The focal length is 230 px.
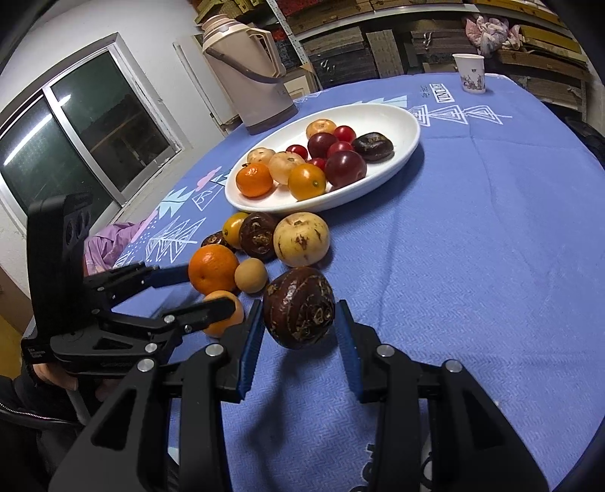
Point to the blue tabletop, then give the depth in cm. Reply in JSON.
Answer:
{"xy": [473, 246], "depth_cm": 13.0}

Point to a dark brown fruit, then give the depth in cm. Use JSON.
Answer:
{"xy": [300, 307], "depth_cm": 10.7}

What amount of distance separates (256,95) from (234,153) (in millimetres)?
165

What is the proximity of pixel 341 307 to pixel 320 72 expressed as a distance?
1.580m

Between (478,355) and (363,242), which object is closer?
(478,355)

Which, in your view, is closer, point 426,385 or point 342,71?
point 426,385

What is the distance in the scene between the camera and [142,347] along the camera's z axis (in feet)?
0.294

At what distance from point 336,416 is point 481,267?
0.129 m

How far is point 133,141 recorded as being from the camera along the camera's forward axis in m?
1.118

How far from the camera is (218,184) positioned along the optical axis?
0.418m

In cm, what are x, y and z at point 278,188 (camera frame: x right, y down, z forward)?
(-2.5, -7.4, 27.6)

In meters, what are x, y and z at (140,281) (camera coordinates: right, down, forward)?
(-0.140, 0.028, 0.169)

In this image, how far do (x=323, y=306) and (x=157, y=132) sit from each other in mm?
1691

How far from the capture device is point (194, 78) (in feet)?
3.928

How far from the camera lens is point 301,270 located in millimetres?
123

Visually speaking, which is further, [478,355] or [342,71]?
[342,71]

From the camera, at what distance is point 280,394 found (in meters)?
0.123

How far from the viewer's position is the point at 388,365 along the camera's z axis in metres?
0.069

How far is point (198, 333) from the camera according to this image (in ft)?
0.607
